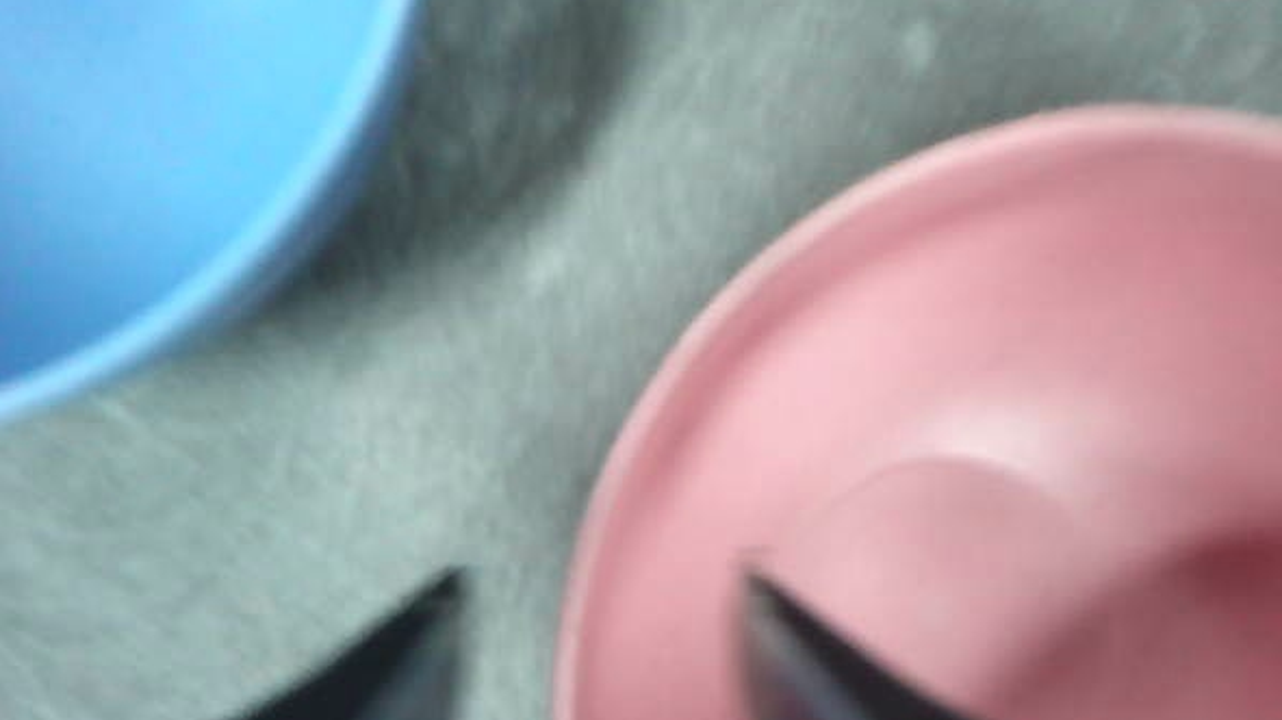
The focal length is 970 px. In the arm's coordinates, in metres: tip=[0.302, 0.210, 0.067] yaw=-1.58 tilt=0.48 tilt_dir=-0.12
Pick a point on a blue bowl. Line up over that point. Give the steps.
Blue bowl: at (150, 70)
Where the gripper would land: (604, 591)
Offset right in the image ≈ -0.084 m
Offset up in the image ≈ 0.092 m
Image right, in the arm's axes = (cos(yaw), sin(yaw)) = (cos(-1.58), sin(-1.58)) = (-0.009, -1.000)
Image up, in the arm's axes = (-sin(yaw), cos(yaw)) = (1.000, -0.009)
Move = offset right * image right + offset up * image up = -0.084 * (-0.009, -1.000) + 0.092 * (1.000, -0.009) = (0.093, 0.083) m
Goal = tip + move = (0.302, 0.210) + (0.093, 0.083) = (0.395, 0.293) m
Length of the move = sqrt(0.093^2 + 0.083^2) = 0.125 m
Lined up already (within 0.02 m)? 0.125 >= 0.02, so no
